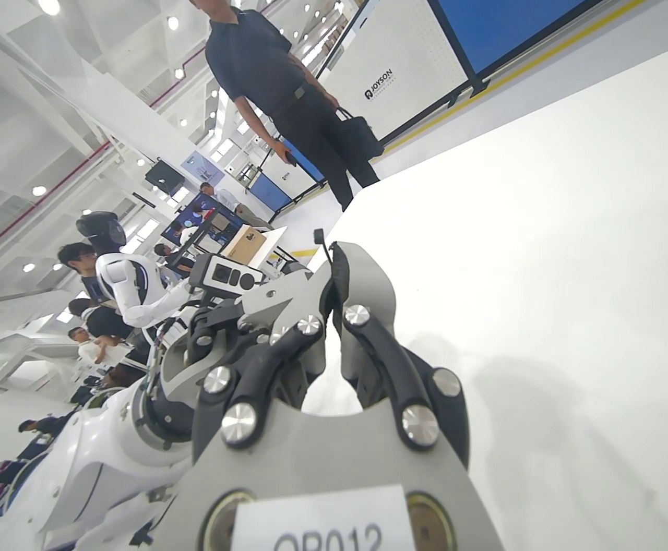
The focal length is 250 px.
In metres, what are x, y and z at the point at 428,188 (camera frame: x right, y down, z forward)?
(0.159, -0.132, 0.415)

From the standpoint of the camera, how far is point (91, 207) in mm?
4369

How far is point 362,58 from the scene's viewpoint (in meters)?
2.147

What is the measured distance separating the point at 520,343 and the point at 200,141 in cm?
610.7

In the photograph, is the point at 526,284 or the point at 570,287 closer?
the point at 570,287

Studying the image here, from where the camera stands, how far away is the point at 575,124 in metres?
0.269

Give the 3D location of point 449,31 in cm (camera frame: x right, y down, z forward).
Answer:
(80.5, -168.9, 170.2)

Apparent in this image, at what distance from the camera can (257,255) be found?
5.364 ft

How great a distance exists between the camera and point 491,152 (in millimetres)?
347

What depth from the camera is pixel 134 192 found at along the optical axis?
449.6 cm

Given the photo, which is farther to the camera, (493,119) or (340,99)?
(340,99)

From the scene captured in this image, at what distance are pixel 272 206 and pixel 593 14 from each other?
4.775m

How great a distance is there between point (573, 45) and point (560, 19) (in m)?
0.247

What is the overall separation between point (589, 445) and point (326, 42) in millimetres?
6096

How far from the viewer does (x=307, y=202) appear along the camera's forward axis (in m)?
3.983

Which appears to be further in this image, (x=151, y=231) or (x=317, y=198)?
(x=151, y=231)

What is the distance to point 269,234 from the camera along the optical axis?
1.780 metres
